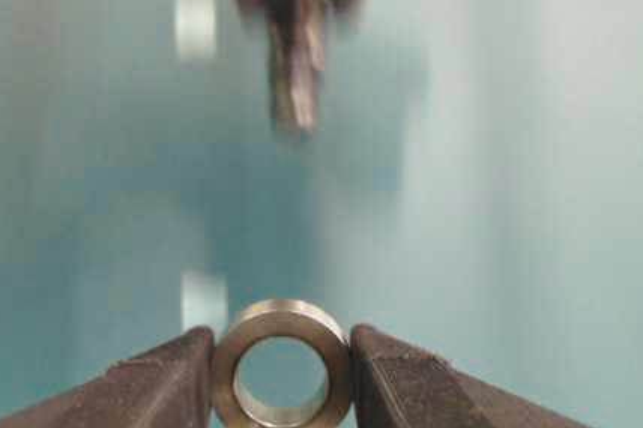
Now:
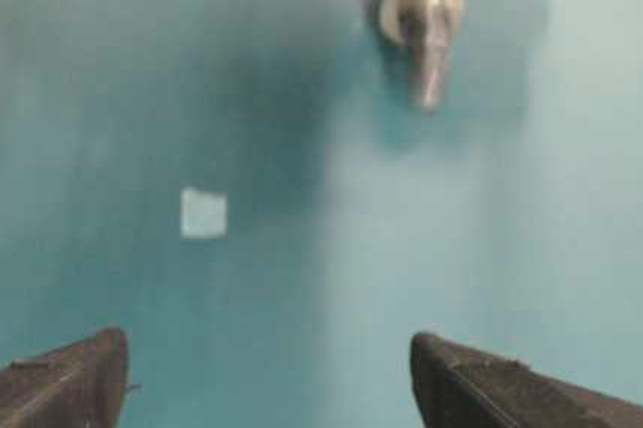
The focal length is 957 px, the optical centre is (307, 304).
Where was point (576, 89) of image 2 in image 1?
[571, 169]
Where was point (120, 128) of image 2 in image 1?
[110, 253]
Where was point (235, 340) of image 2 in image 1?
out of view
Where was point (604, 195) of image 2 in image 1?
[609, 278]
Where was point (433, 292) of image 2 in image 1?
hidden
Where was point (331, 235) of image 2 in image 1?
hidden
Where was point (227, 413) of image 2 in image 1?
out of view
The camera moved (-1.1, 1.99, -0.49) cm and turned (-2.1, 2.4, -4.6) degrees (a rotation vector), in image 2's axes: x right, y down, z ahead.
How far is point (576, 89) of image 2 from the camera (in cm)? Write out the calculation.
In image 1: (571, 169)
Lens distortion: small
Without the rotation = (571, 169) rotated by (2.1, -2.4, 4.6) degrees = (541, 155)
Shift in y = 155 - 89 = 66 px
Pixels from centre = 155 - 304 = -149 px
Depth = (focal length * move down - pixels from centre * move ahead) / shift = (957 * 1.99 - (-149) * (-0.49)) / 66 = (1904.43 - 73.01) / 66 = 1831.42 / 66 = 27.7 cm
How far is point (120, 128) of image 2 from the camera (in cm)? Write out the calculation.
In image 1: (110, 253)
Lens distortion: small
Without the rotation = (110, 253) rotated by (2.1, -2.4, 4.6) degrees = (73, 200)
Shift in y = 200 - 128 = 72 px
Pixels from centre = 200 - 304 = -104 px
Depth = (focal length * move down - pixels from centre * move ahead) / shift = (957 * 1.99 - (-104) * (-0.49)) / 72 = (1904.43 - 50.96) / 72 = 1853.47 / 72 = 25.7 cm
